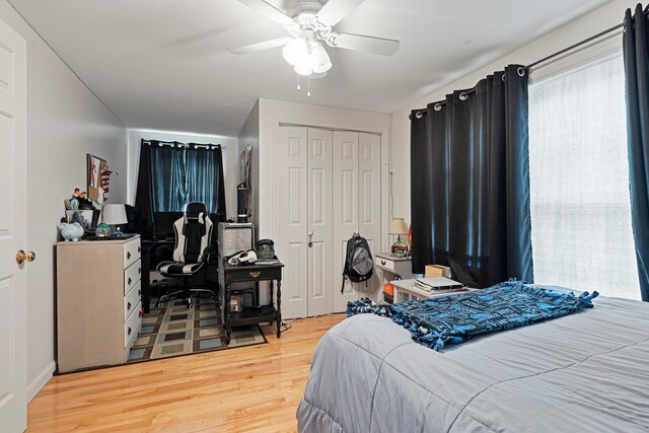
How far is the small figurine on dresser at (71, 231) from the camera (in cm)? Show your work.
Endpoints: (59, 231), (84, 232)
Real span ≈ 20.4 cm
Span in the image = √((84 − 59)² + (232 − 231)²) = 25 px
Focal length ≈ 310 px
Depth = focal length × real span / span in the image = 310 × 20.4 / 25 = 253.0 cm
